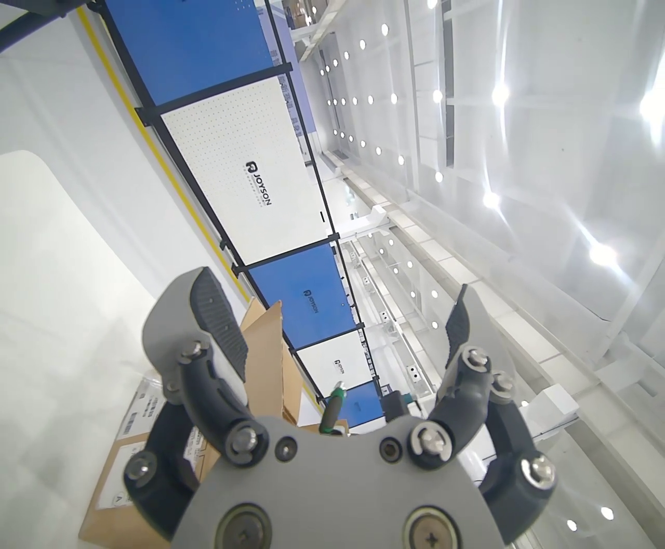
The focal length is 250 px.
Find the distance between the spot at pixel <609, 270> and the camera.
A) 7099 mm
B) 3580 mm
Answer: B
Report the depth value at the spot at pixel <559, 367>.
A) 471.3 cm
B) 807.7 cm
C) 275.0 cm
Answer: A
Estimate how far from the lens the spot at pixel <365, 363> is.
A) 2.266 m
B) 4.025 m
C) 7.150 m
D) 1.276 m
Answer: B
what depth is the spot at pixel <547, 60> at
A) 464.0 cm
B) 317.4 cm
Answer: B
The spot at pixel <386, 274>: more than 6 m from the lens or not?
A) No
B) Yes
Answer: B
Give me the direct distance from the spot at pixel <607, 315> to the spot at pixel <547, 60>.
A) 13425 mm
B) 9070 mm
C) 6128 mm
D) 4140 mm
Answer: D
